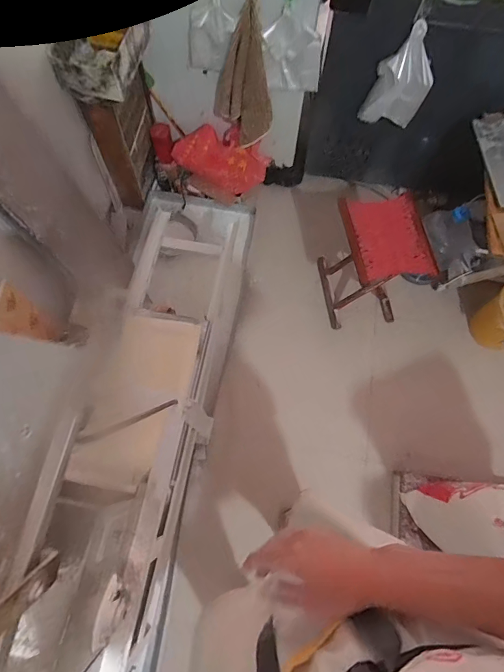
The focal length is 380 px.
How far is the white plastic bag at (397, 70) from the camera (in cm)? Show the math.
Edge pixels: (419, 19), (374, 123)
Actual size: about 38.0 cm
Apparent size = sqrt((419 - 374)^2 + (123 - 19)^2) = 113 px
Depth = focal length * actual size / apparent size = 380 * 38.0 / 113 = 127.8 cm
